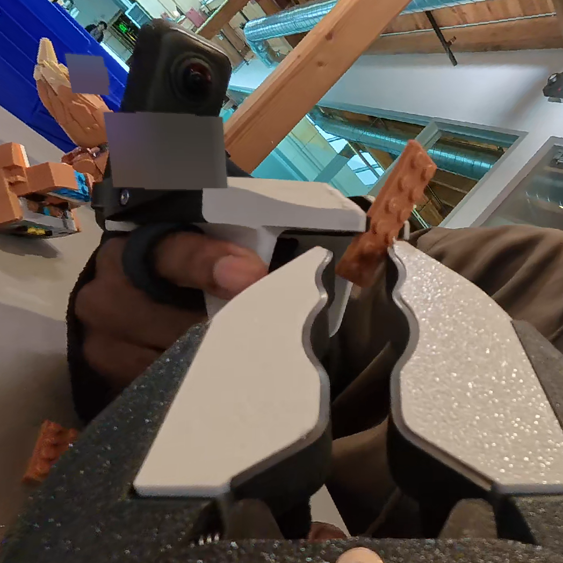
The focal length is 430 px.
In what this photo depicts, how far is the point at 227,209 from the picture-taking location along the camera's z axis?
0.15 m

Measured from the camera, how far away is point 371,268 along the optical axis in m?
0.13

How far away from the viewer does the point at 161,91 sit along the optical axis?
0.744 feet

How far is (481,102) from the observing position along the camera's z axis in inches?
116.23

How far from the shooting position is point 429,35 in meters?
4.02

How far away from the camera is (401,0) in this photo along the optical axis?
68.83 inches

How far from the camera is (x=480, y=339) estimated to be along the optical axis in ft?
0.27

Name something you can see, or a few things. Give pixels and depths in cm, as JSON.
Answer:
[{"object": "partly built model", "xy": [15, 193], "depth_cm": 30.5}]

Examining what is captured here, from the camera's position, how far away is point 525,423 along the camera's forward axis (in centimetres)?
6.5

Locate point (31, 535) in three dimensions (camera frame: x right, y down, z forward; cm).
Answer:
(-3.1, 3.4, 6.5)
